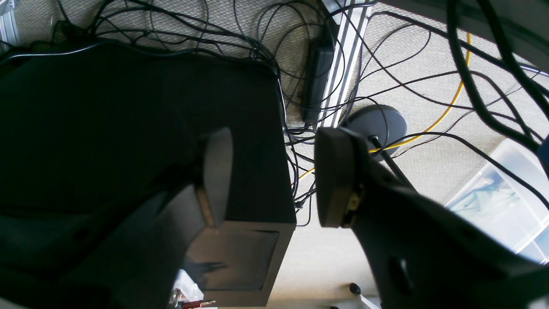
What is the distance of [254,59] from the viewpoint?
569mm

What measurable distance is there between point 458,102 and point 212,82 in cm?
70.8

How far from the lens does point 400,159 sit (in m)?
0.846

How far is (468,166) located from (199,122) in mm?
986

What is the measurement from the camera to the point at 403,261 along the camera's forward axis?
6.6 centimetres

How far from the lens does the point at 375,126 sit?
0.692 metres

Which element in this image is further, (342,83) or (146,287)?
(342,83)

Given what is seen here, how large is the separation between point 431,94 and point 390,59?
6.93 inches

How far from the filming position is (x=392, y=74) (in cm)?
63.4

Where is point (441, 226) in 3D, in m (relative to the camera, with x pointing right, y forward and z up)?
(0.038, 0.054, -0.016)

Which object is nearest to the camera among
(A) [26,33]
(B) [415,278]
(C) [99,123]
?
(B) [415,278]

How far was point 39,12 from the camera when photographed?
1.668 feet

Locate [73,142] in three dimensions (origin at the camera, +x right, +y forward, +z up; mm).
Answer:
(-243, 274, 17)

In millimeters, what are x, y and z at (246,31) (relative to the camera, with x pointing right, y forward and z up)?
(-75, 541, 291)

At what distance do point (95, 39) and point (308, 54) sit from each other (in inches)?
19.52

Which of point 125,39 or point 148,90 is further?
point 125,39

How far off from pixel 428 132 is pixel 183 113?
0.730 meters

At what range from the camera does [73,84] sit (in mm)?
376

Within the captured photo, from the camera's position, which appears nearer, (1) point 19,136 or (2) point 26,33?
(1) point 19,136

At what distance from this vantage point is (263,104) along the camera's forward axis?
15.87 inches

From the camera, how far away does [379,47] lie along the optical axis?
59.1 cm

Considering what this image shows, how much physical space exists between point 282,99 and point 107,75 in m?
0.373

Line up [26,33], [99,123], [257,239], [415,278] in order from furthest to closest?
[26,33] → [99,123] → [257,239] → [415,278]
